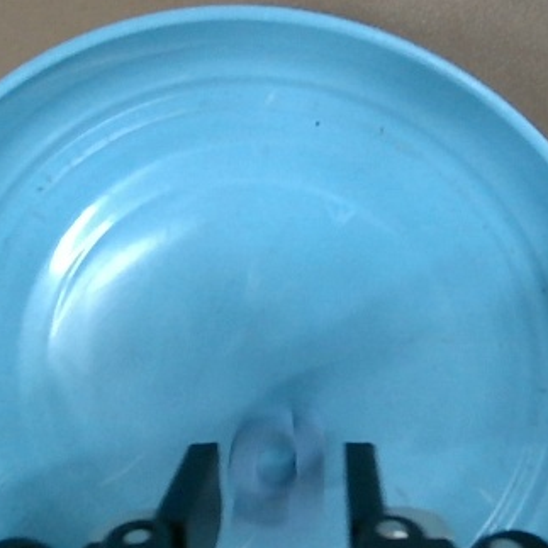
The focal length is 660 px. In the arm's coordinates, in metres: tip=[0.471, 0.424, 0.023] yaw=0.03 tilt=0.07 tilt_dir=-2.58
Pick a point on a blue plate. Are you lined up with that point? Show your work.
Blue plate: at (260, 233)
Spot straight below the gripper: (288, 443)
Gap right in the image ≈ -0.006 m
Gap up in the image ≈ 0.059 m
Image right, in the arm's axes = (cos(yaw), sin(yaw)) = (cos(0.03), sin(0.03)) = (1.000, 0.030)
Image up, in the arm's axes = (-sin(yaw), cos(yaw)) = (-0.030, 1.000)
Move = gap right × image right + gap up × image up = -0.006 × (1.000, 0.030) + 0.059 × (-0.030, 1.000) = (-0.008, 0.059) m
Goal = tip + move = (0.471, 0.424) + (-0.008, 0.059) = (0.463, 0.483) m
Length of the move = √((-0.008)² + 0.059²) = 0.060 m
Lined up (within 0.02 m)? 0.060 ≥ 0.02, so no
